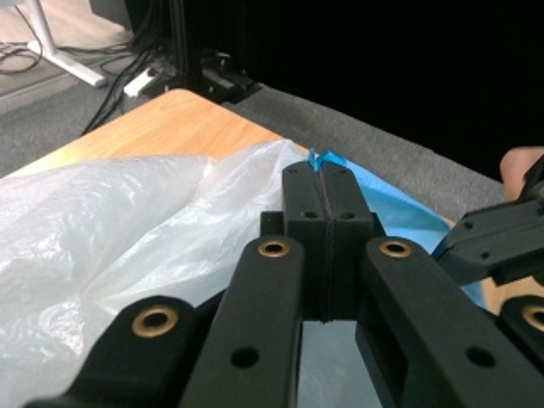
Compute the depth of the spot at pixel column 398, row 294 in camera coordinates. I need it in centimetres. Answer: Around 6 centimetres.
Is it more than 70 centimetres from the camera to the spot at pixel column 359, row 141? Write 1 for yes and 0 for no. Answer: 1
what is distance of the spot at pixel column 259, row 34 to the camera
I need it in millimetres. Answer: I'd estimate 1470 millimetres.
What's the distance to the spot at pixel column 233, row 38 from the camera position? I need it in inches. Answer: That's 62 inches.
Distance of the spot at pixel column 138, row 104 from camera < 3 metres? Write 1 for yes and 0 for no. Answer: 1
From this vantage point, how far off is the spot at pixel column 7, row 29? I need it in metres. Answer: About 1.94 metres.
